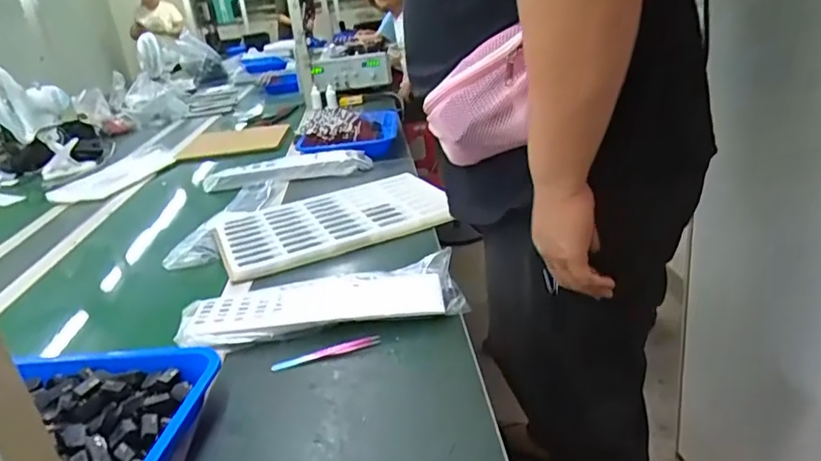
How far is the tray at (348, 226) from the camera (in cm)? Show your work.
Edge pixels: (220, 254), (445, 193)
Real size ~ 42.5 cm
Size in pixels = sqrt((445 - 220)**2 + (254 - 193)**2) = 233 px
Focal length ~ 560 px
Depth = focal length * real size / size in pixels = 560 * 42.5 / 233 = 102.1 cm
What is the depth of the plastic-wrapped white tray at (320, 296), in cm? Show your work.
Edge pixels: (178, 330), (459, 287)
Real size ~ 37.4 cm
Size in pixels = sqrt((459 - 178)**2 + (330 - 287)**2) = 284 px
Depth = focal length * real size / size in pixels = 560 * 37.4 / 284 = 73.7 cm
